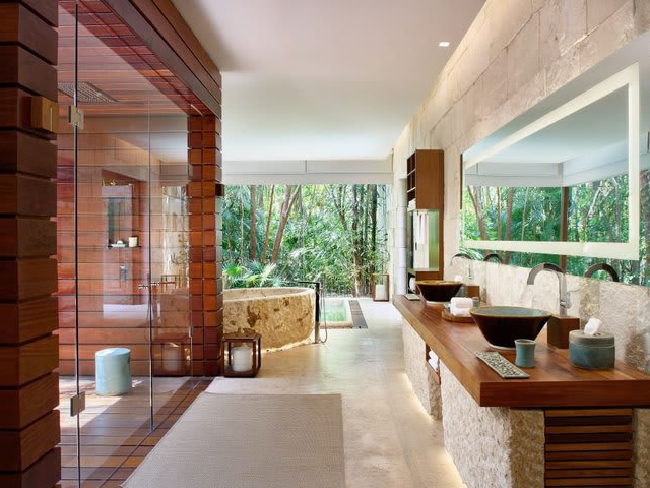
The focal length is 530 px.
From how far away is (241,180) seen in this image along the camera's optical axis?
33.8 feet

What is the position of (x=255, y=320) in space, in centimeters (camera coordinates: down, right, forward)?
(86, -78, 596)

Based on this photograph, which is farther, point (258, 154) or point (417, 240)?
point (258, 154)

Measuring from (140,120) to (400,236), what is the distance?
6666 mm

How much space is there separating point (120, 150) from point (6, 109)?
1278 millimetres

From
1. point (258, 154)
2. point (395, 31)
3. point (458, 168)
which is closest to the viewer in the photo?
point (395, 31)

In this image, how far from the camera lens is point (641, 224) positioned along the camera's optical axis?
6.03 feet

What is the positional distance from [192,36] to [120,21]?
44.9 inches

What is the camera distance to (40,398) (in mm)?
1817

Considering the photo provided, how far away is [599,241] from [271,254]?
10167 millimetres

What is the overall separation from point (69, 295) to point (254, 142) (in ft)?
20.5

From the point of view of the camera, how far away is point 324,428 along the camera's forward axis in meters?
3.59

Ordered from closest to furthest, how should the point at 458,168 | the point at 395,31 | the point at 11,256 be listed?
1. the point at 11,256
2. the point at 395,31
3. the point at 458,168

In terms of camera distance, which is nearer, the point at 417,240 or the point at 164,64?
the point at 164,64

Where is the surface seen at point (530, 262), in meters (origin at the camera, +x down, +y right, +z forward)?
(0.10, 1.13, 2.90)

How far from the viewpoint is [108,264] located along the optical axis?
279 cm

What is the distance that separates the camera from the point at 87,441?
8.42 ft

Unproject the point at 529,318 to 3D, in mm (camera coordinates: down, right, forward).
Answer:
(308, 845, 2170)

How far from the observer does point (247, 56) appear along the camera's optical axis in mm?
4297

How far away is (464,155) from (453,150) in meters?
0.52

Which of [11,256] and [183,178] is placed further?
[183,178]

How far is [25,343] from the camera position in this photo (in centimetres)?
174

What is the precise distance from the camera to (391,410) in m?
3.96
